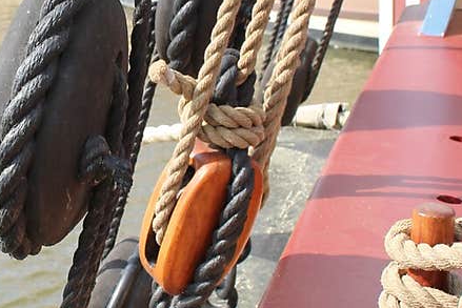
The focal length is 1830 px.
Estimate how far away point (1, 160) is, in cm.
183.0
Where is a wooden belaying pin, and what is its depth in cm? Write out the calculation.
Location: (433, 234)
Endpoints: (430, 287), (434, 204)
Apparent size = sqrt((434 - 430)^2 + (287 - 204)^2) = 83 px
Real size: about 8.9 cm
Distance from the camera = focal length * real size / apparent size = 1830 * 8.9 / 83 = 196.2 cm
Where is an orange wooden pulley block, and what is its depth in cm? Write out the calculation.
Location: (194, 221)
Endpoints: (156, 281), (231, 163)
Apparent size = sqrt((231 - 156)^2 + (281 - 163)^2) = 140 px
Real size: about 15.0 cm
Distance from the camera = focal length * real size / apparent size = 1830 * 15.0 / 140 = 196.1 cm
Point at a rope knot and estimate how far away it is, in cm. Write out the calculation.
Location: (217, 113)
Endpoints: (149, 67), (260, 142)
Apparent size = sqrt((260 - 149)^2 + (142 - 67)^2) = 134 px
Real size: about 14.2 cm
Distance from the camera = focal length * real size / apparent size = 1830 * 14.2 / 134 = 193.9 cm
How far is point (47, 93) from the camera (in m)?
1.831
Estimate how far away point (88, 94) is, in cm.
185.3
